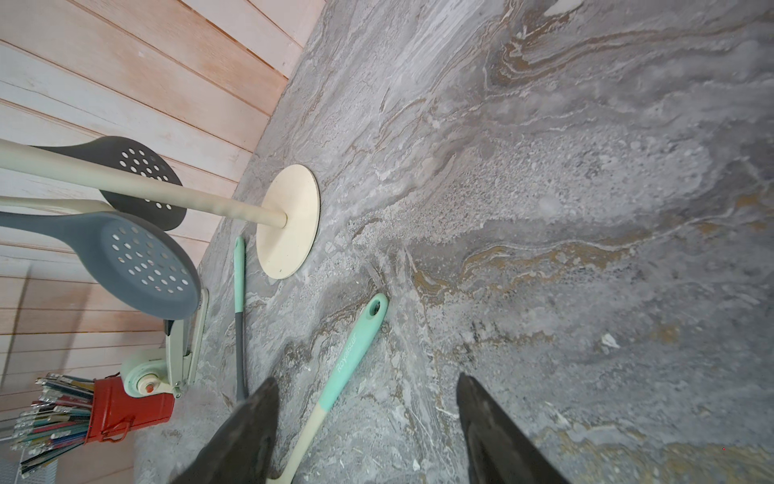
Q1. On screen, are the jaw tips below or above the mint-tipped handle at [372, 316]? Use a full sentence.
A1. The jaw tips appear below the mint-tipped handle at [372, 316] in the shot.

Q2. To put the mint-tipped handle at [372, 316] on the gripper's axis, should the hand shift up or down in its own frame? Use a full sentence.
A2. To aim directly at the mint-tipped handle at [372, 316], the end effector must shift, in its own frame, down.

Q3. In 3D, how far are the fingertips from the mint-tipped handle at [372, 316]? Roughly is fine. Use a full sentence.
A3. The mint-tipped handle at [372, 316] lies roughly 13 centimetres from the fingertips.

